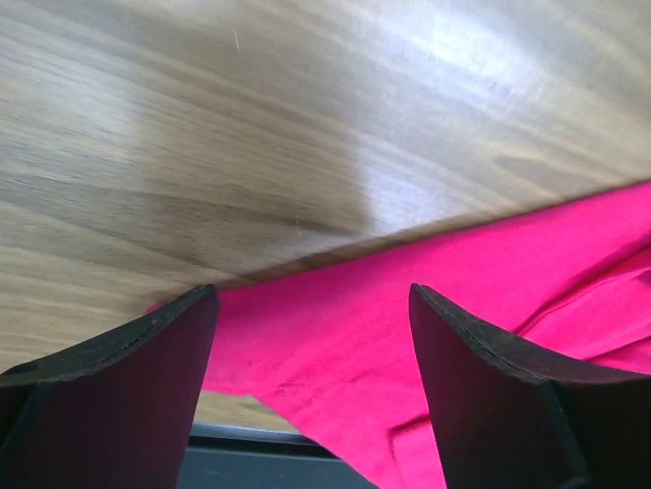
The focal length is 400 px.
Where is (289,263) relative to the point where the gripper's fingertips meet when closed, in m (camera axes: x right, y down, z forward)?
(-0.011, -0.011, 0.019)

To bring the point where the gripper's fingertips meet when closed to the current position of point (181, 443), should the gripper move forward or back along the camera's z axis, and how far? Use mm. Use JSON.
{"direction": "back", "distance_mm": 35}

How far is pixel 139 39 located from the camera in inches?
4.66

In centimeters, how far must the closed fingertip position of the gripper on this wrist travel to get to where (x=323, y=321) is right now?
4.0

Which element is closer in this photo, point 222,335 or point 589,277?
point 222,335

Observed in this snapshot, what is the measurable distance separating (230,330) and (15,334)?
3.33 inches

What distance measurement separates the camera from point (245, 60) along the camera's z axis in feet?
0.42

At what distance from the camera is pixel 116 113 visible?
12.7cm

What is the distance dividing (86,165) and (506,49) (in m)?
0.15

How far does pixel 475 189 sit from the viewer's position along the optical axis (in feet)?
0.56

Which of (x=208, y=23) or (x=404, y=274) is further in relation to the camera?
(x=404, y=274)

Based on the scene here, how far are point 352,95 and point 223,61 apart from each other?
0.04 metres

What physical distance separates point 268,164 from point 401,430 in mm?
184

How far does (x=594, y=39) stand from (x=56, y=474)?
0.20 m

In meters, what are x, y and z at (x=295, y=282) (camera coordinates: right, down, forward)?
(-0.014, 0.014, 0.173)

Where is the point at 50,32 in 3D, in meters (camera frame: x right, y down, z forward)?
(-0.080, -0.062, 0.113)

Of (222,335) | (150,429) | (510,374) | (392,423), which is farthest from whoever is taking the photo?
(392,423)

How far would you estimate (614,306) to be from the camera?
21.8 cm

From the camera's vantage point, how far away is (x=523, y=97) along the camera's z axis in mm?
152

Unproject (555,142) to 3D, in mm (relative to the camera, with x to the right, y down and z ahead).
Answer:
(96, -45, 166)

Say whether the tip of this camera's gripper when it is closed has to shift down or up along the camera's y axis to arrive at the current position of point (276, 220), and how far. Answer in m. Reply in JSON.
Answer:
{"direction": "up", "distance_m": 0.028}

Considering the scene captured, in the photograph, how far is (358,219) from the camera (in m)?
0.17

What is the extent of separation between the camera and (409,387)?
0.23 m

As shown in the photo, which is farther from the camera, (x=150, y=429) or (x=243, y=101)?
(x=243, y=101)

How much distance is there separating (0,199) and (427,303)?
14.6 centimetres

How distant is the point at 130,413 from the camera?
3.34 inches

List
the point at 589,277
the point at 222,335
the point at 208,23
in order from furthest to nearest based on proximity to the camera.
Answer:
the point at 589,277, the point at 222,335, the point at 208,23
